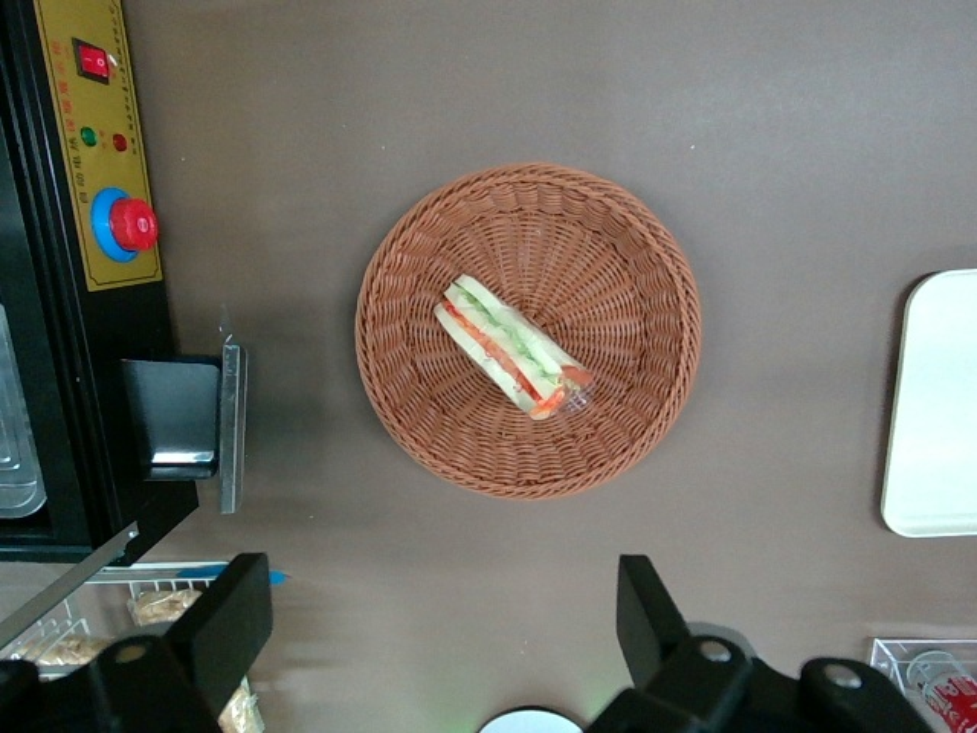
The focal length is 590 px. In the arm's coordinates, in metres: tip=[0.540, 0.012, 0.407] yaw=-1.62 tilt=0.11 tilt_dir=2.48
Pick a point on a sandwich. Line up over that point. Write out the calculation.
Sandwich: at (512, 348)
Going straight down, the gripper lands at: (500, 338)
Gap right in the picture ≈ 0.009 m
Gap up in the picture ≈ -0.007 m
Picture right, in the arm's axes = (cos(yaw), sin(yaw)) = (cos(-1.62), sin(-1.62)) = (-0.049, -0.999)
Picture up, in the arm's axes = (-sin(yaw), cos(yaw)) = (0.999, -0.049)
Move = gap right × picture right + gap up × picture up = 0.009 × (-0.049, -0.999) + (-0.007) × (0.999, -0.049) = (-0.007, -0.009) m
Target = tip + move = (0.540, 0.012) + (-0.007, -0.009) = (0.533, 0.003) m
Distance to move = √((-0.007)² + (-0.009)²) = 0.011 m
Lined up already (within 0.02 m)? 0.011 < 0.02, so yes
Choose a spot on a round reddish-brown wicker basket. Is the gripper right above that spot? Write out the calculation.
Round reddish-brown wicker basket: at (611, 229)
Going straight down, the gripper lands at: (500, 338)
Gap right in the picture ≈ 0.091 m
Gap up in the picture ≈ 0.083 m
Picture right, in the arm's axes = (cos(yaw), sin(yaw)) = (cos(-1.62), sin(-1.62)) = (-0.049, -0.999)
Picture up, in the arm's axes = (-sin(yaw), cos(yaw)) = (0.999, -0.049)
Move = gap right × picture right + gap up × picture up = 0.091 × (-0.049, -0.999) + 0.083 × (0.999, -0.049) = (0.078, -0.095) m
Target = tip + move = (0.540, 0.012) + (0.078, -0.095) = (0.618, -0.083) m
Distance to move = √(0.078² + (-0.095)²) = 0.123 m
Lined up (within 0.02 m)? 0.123 ≥ 0.02, so no
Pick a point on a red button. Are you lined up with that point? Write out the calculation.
Red button: at (130, 225)
Going straight down, the gripper lands at: (500, 338)
Gap right in the picture ≈ -0.292 m
Gap up in the picture ≈ 0.090 m
Picture right, in the arm's axes = (cos(yaw), sin(yaw)) = (cos(-1.62), sin(-1.62)) = (-0.049, -0.999)
Picture up, in the arm's axes = (-sin(yaw), cos(yaw)) = (0.999, -0.049)
Move = gap right × picture right + gap up × picture up = -0.292 × (-0.049, -0.999) + 0.090 × (0.999, -0.049) = (0.104, 0.287) m
Target = tip + move = (0.540, 0.012) + (0.104, 0.287) = (0.644, 0.299) m
Distance to move = √(0.104² + 0.287²) = 0.305 m
Lined up (within 0.02 m)? 0.305 ≥ 0.02, so no
